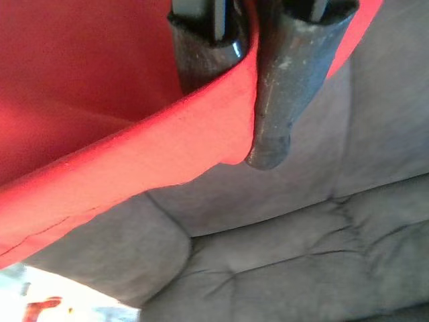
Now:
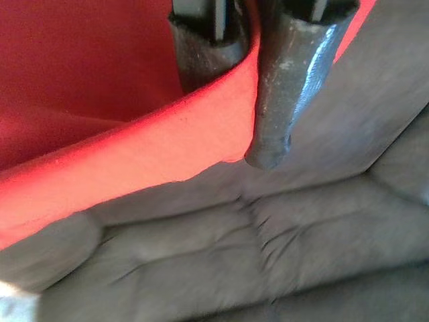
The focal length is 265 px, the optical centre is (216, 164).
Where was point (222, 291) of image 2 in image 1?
[326, 302]
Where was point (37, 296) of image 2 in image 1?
[138, 309]
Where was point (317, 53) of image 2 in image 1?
on the gripper
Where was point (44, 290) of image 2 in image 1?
[144, 303]
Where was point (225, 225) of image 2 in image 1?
[319, 229]
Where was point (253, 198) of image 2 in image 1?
[346, 195]
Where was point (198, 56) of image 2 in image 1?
on the gripper
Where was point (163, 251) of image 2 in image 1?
[254, 260]
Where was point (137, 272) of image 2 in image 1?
[231, 283]
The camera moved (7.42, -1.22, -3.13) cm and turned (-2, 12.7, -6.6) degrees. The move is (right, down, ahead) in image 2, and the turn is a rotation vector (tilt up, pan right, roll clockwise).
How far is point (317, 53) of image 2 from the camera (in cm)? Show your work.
Match in image 1: it moves with the camera, so can't triangulate
Depth by eye ≈ 5.3 cm
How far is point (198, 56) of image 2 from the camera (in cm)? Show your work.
Match in image 1: it moves with the camera, so can't triangulate
Depth by eye ≈ 5.5 cm
